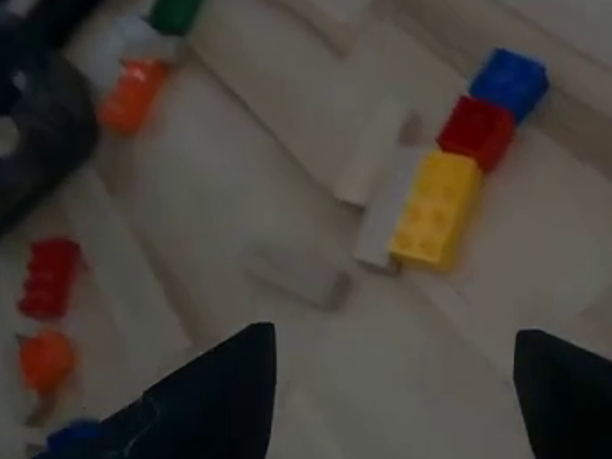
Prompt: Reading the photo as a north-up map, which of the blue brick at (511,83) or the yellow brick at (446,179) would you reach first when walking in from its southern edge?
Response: the yellow brick

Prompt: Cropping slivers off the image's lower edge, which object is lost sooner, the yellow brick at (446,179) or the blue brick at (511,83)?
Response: the yellow brick

